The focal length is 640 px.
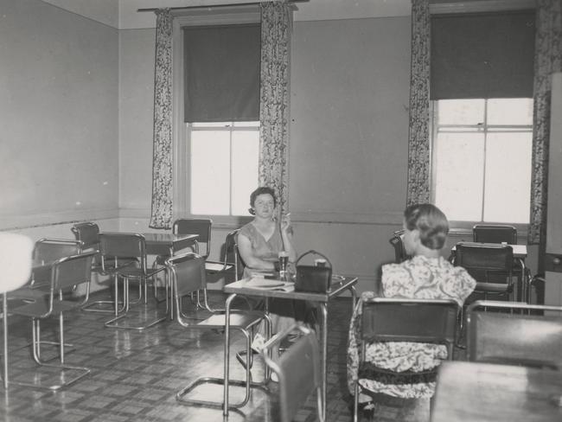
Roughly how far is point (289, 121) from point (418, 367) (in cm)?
472

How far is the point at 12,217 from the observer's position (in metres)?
6.05

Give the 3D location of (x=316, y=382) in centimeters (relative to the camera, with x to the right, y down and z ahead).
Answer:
(12, 58, 217)

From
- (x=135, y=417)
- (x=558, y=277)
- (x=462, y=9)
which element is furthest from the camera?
(x=462, y=9)

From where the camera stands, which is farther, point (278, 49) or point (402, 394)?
point (278, 49)

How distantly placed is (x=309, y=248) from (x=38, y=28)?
3694mm

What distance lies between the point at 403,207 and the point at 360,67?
1.63m

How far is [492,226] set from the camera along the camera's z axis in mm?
6520

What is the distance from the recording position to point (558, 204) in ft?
15.8

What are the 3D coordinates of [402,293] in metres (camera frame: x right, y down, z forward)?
(0.58, 0.40, 3.09)

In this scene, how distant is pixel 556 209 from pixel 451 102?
101 inches

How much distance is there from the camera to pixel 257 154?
302 inches

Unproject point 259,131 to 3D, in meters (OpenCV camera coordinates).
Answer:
(-0.24, -0.90, 7.28)

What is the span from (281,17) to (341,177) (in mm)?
1901

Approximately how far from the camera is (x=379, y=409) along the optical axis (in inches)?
150

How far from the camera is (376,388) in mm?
3062

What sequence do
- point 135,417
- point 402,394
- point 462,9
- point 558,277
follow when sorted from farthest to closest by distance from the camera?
point 462,9, point 558,277, point 135,417, point 402,394

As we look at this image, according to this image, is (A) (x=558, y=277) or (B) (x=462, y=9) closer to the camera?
(A) (x=558, y=277)

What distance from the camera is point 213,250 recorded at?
7727 mm

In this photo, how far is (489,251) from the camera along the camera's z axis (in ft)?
16.9

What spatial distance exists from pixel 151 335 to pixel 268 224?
5.18 ft

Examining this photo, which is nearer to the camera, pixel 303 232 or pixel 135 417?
pixel 135 417

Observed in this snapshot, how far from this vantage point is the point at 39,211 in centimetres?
648
